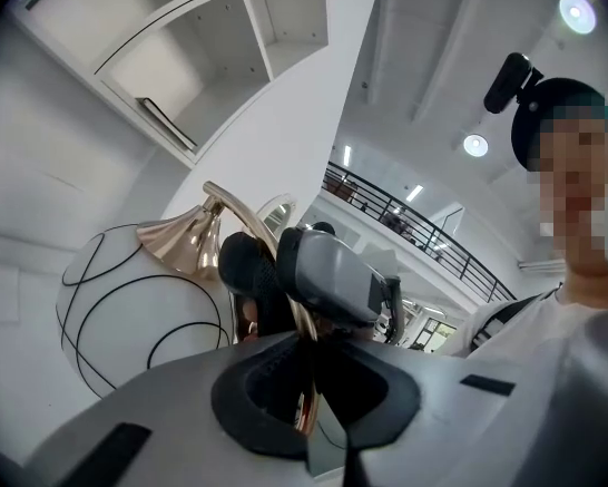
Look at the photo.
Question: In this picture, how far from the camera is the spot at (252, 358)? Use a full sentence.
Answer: The spot at (252, 358) appears at a camera distance of 6.4 centimetres.

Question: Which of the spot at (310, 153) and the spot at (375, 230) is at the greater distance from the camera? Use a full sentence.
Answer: Between the spot at (310, 153) and the spot at (375, 230), the more distant from the lens is the spot at (375, 230).

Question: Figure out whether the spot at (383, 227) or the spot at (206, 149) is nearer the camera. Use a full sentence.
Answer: Of the spot at (206, 149) and the spot at (383, 227), the camera is closer to the spot at (206, 149).

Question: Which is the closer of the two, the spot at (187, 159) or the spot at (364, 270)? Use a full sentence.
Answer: Comparing the spot at (187, 159) with the spot at (364, 270), the nearer to the camera is the spot at (364, 270).

